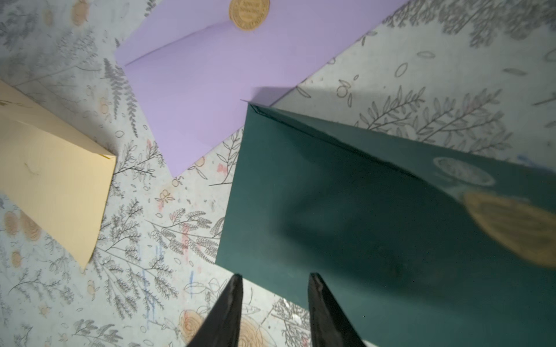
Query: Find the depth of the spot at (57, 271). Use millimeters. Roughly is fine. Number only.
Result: 203
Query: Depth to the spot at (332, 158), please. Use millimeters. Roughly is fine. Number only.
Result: 112
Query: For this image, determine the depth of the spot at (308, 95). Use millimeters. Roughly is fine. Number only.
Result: 117
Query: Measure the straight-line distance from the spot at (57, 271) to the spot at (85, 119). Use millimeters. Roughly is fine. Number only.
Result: 154
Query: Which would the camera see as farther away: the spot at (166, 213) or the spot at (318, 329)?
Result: spot at (166, 213)
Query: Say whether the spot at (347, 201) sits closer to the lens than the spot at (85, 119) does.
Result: yes
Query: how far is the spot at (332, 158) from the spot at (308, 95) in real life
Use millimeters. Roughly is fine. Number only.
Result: 38
